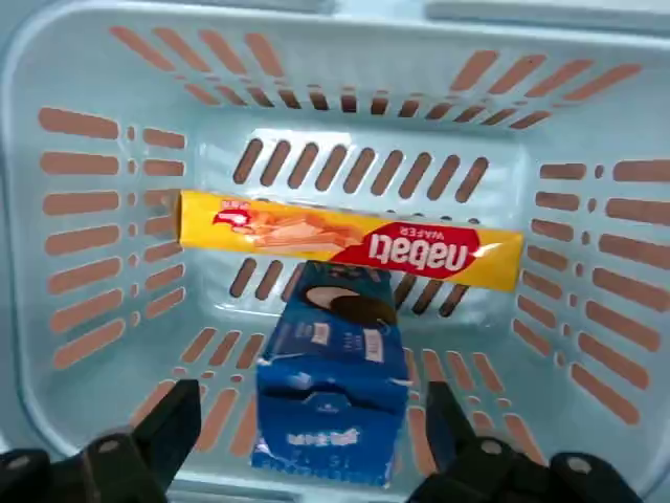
> Quick one: depth of the upright blue packet at (330, 393) (cm)? Use a full sentence.
From where the picture was taken, the upright blue packet at (330, 393) is about 16 cm away.
> How far does the yellow-orange wafer packet at (345, 236) lie from the point of view of this shot (cm)? Use a full sentence.
The yellow-orange wafer packet at (345, 236) lies at roughly 22 cm from the camera.
> Measure the straight-line distance from the yellow-orange wafer packet at (345, 236) to pixel (192, 83). Report lengths in cm. Use a full sentence.
The vector from the yellow-orange wafer packet at (345, 236) to pixel (192, 83) has a length of 13 cm.
> Check whether the distance from the camera to pixel (561, 454) is below 5 cm.
no
> Distance of pixel (211, 190) from the lens (cm)? Tell me briefly.
The image puts pixel (211, 190) at a depth of 32 cm.
> Say which is nearer to the lens: pixel (257, 478) or pixel (192, 83). Use a full sentence.
Of pixel (257, 478) and pixel (192, 83), the camera is closer to pixel (257, 478).
